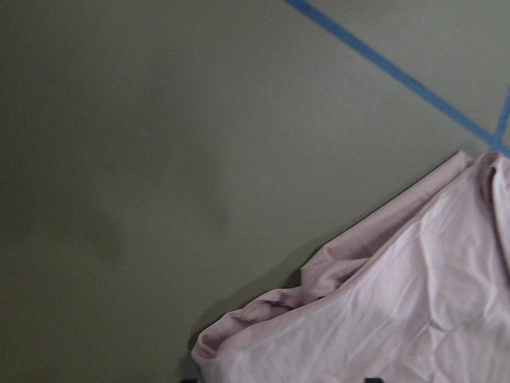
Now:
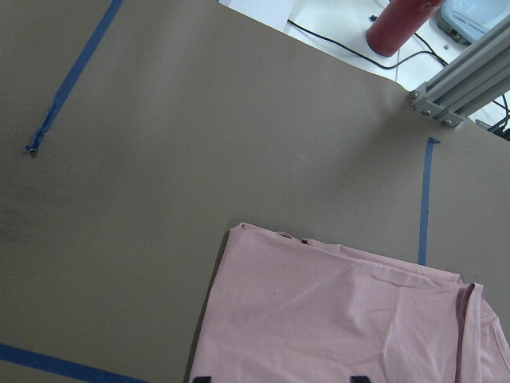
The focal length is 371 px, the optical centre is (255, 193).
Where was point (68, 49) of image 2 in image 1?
out of view
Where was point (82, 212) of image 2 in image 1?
out of view
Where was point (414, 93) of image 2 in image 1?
out of view
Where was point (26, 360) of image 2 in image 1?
out of view
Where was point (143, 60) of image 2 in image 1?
out of view
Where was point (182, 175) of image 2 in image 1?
out of view
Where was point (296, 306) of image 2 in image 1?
out of view
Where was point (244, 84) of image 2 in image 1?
out of view
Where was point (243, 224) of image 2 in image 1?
out of view
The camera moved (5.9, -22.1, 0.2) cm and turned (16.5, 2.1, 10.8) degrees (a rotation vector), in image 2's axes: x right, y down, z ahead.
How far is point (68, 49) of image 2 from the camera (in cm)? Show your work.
Same point in image 1: out of view, so can't triangulate
Depth by eye ≈ 35.7 cm
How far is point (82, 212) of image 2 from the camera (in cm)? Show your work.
Same point in image 1: out of view, so can't triangulate
Depth by eye ≈ 31.2 cm
